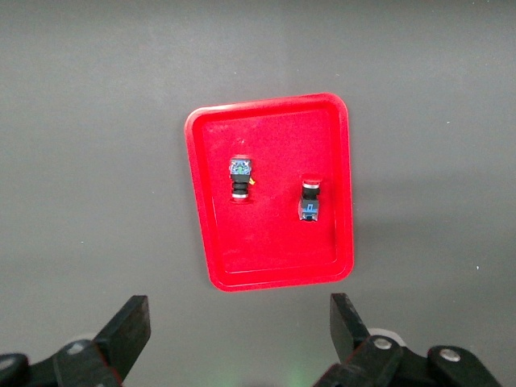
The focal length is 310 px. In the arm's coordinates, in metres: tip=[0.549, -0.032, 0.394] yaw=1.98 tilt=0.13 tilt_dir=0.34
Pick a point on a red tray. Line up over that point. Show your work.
Red tray: pixel (259, 245)
Going straight down, the gripper lands at: (256, 182)
Offset right in the image ~ 0.002 m
Offset up in the image ~ -0.121 m
Image right, in the arm's axes = (cos(yaw), sin(yaw)) = (cos(1.98), sin(1.98)) = (-0.398, 0.917)
Image up, in the arm's axes = (-sin(yaw), cos(yaw)) = (-0.917, -0.398)
Move = offset right * image right + offset up * image up = 0.002 * (-0.398, 0.917) + (-0.121) * (-0.917, -0.398) = (0.110, 0.050) m
New position = tip + move = (0.549, -0.032) + (0.110, 0.050) = (0.659, 0.018) m
Distance to move = sqrt(0.110**2 + 0.050**2) = 0.121 m
Lined up before moving (within 0.02 m)? 0.121 >= 0.02, so no
